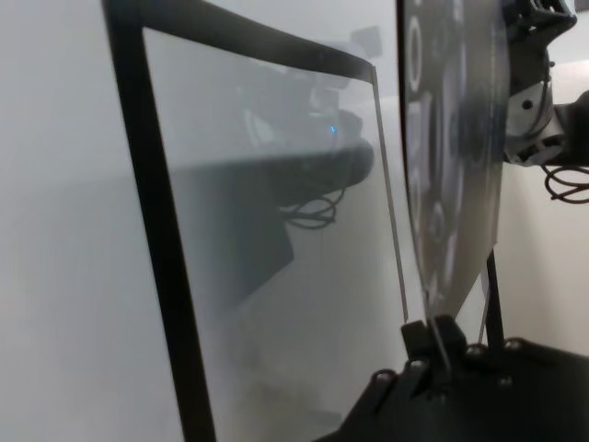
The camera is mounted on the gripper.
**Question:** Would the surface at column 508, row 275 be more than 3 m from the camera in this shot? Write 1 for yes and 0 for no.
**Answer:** 0

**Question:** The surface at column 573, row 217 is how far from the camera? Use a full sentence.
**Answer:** The surface at column 573, row 217 lies at roughly 49.5 in from the camera.

